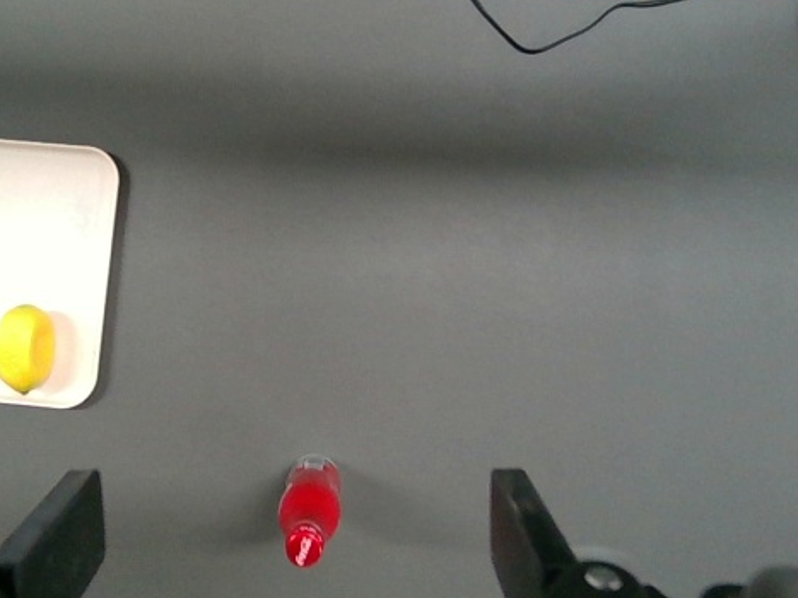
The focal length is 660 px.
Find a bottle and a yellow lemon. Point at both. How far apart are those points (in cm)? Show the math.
Bottle: at (310, 511), depth ≈ 51.8 cm
Yellow lemon: at (24, 340), depth ≈ 62.6 cm
Difference across the image ≈ 30.1 cm
Depth difference = 62.6 − 51.8 = 10.8 cm
Distance = √(difference across the image² + depth difference²) = √(30.1² + 10.8²) = 32.0 cm
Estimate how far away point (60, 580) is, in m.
0.119
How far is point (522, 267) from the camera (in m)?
0.680
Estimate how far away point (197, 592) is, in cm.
65.3
